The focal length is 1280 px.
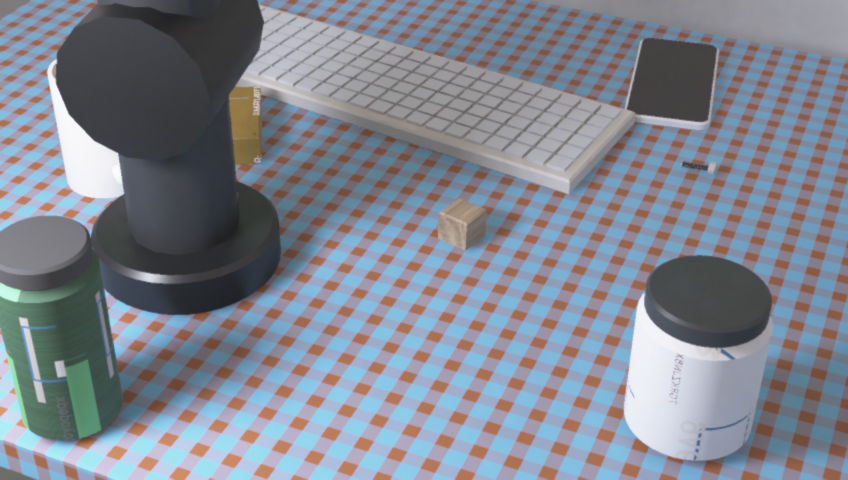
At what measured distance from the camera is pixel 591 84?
117.1 centimetres

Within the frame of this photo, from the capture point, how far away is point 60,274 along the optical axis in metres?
0.722

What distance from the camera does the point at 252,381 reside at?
0.841 meters

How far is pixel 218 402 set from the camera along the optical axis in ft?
2.705

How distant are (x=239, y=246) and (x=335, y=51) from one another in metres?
0.335

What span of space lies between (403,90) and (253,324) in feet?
1.046

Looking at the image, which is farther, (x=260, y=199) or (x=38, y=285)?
(x=260, y=199)

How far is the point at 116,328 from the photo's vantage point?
88.4cm

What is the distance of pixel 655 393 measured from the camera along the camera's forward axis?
76.2 centimetres

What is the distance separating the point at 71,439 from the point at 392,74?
48.9 cm

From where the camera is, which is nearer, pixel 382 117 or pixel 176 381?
pixel 176 381

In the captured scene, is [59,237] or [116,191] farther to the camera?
[116,191]

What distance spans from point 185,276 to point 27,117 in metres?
0.328

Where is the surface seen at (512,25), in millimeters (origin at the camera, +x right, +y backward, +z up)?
(88, -1268, 212)

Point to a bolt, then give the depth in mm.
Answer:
[701,167], 1046 mm

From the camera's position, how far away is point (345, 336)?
879mm

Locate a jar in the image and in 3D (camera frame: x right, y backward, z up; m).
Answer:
[698,357], at (0.157, -0.732, -0.067)

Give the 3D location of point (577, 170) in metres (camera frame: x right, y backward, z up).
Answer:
(0.123, -1.027, 0.056)

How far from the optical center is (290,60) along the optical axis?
1168 mm
